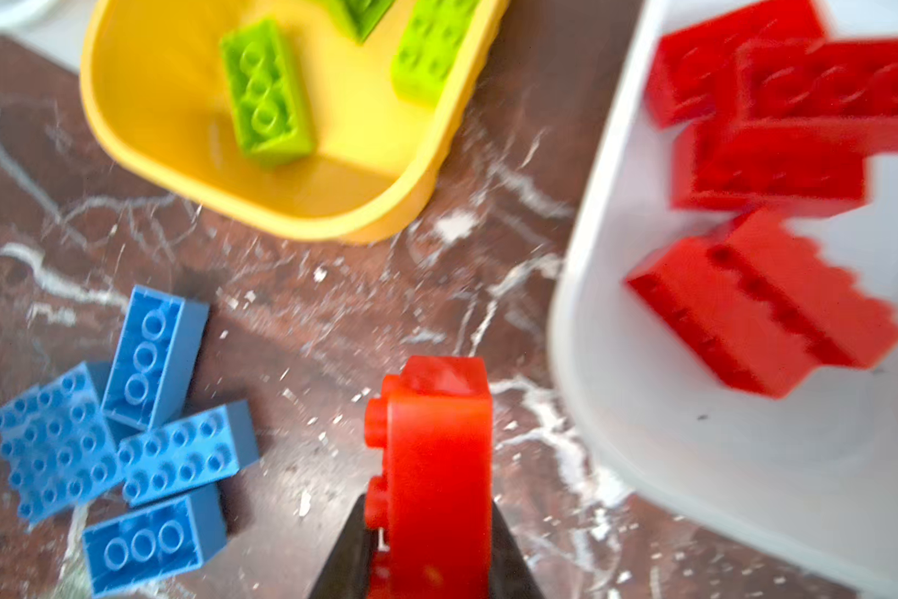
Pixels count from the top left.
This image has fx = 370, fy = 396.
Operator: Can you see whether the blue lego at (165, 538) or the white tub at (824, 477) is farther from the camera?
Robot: the blue lego
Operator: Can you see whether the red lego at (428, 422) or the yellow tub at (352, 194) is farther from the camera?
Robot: the yellow tub
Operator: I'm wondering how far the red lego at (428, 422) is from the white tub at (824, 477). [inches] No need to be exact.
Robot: about 8 inches
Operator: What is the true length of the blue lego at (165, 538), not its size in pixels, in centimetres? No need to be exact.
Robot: about 7 centimetres
